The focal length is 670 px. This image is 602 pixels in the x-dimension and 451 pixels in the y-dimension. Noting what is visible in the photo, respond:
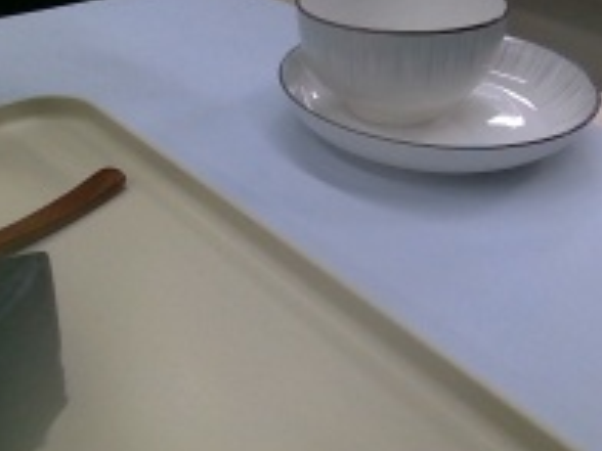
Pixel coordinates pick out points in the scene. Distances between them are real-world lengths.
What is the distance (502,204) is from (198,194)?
0.149 m

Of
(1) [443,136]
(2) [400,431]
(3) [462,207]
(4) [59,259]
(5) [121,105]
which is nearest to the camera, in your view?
(2) [400,431]

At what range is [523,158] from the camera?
1.064 ft

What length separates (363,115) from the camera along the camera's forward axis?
14.63 inches

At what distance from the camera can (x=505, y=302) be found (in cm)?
27.0

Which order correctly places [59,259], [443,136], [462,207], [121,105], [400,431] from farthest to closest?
1. [121,105]
2. [443,136]
3. [462,207]
4. [59,259]
5. [400,431]

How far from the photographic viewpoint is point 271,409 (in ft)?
0.724

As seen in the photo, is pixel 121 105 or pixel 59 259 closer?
pixel 59 259

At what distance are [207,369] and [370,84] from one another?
177 millimetres

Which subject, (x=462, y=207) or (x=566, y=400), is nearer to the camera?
(x=566, y=400)

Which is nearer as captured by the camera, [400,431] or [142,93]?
[400,431]

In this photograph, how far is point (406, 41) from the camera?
320 mm

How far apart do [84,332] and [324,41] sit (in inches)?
7.35

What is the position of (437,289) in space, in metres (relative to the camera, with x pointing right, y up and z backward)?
(0.057, -0.027, -0.276)

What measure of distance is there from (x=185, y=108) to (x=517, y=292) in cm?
23.5

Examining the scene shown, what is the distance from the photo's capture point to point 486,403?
21.3 cm

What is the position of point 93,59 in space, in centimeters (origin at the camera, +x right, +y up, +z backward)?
(-14.8, 11.9, -48.2)

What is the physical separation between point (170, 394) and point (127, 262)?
7.7 centimetres

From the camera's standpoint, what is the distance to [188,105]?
0.420 meters

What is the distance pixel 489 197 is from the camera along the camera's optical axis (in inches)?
13.16

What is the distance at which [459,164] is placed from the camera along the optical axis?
1.053 feet

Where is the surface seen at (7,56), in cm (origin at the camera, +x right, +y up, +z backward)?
(-21.0, 12.1, -48.4)

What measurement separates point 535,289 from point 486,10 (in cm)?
17.3
